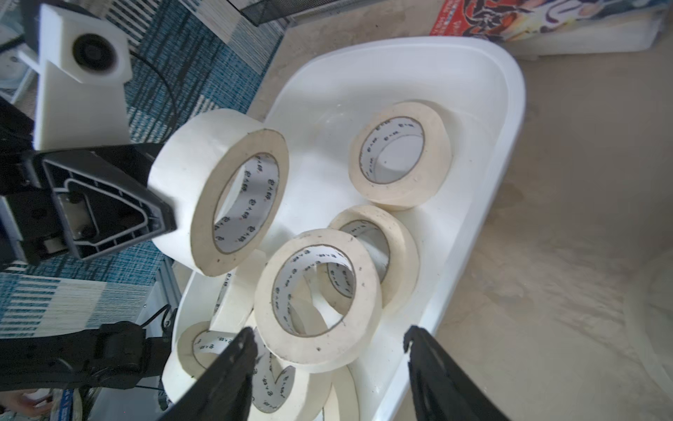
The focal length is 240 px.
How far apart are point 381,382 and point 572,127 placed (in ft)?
0.947

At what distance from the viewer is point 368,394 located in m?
0.250

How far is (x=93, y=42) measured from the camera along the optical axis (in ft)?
0.468

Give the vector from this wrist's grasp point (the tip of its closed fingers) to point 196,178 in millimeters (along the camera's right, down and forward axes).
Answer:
(-78, -67, 39)

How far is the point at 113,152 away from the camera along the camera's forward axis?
15.4 centimetres

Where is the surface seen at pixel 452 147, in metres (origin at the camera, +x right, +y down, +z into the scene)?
(0.136, -0.064, 0.268)

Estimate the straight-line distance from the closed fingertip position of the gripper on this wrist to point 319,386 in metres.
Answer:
0.166

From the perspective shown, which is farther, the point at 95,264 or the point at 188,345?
the point at 95,264

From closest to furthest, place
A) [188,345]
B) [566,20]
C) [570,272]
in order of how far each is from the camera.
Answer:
[570,272]
[566,20]
[188,345]

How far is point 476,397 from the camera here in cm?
6.2

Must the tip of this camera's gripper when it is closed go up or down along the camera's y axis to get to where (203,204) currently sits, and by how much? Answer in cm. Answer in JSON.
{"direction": "up", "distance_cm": 5.3}

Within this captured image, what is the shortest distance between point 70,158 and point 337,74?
0.311 meters

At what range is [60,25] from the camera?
12.9cm

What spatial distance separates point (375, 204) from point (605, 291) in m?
0.201

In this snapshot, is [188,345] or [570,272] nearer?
[570,272]

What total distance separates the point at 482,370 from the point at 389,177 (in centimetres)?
20.6

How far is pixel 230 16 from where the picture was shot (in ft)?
2.024

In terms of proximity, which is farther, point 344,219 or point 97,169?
point 344,219

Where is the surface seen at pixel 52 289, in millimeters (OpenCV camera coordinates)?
(-673, 181, 566)

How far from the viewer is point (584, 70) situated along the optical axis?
21.7 centimetres

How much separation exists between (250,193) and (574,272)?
10.91 inches

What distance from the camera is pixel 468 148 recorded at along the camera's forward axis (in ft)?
0.847

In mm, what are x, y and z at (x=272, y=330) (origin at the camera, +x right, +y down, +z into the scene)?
(-52, 98, 203)

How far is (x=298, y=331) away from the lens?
0.233 m

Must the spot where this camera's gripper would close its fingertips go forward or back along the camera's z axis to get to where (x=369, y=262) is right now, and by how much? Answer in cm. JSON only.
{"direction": "forward", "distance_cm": 11.7}

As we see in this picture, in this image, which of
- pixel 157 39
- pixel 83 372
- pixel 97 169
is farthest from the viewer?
pixel 157 39

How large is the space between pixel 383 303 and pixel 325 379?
0.088 metres
